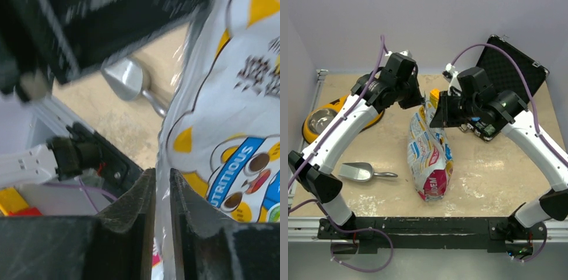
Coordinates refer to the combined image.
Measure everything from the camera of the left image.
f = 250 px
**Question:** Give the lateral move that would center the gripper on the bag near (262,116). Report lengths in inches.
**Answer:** 3.0 in right to line up with the bag near (262,116).

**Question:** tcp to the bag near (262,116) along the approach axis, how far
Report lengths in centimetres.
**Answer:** The bag near (262,116) is 6.4 cm ahead.

